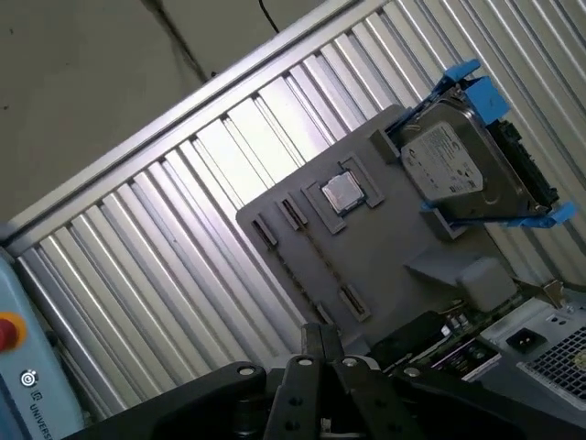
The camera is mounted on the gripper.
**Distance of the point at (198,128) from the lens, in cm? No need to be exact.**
roughly 38 cm

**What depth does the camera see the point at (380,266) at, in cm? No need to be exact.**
roughly 37 cm

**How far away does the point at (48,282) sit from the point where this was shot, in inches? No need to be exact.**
roughly 15 in

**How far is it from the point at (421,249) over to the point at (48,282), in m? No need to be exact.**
roughly 0.39 m

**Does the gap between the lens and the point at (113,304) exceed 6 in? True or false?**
true

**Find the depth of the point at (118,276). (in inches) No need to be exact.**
roughly 15 in

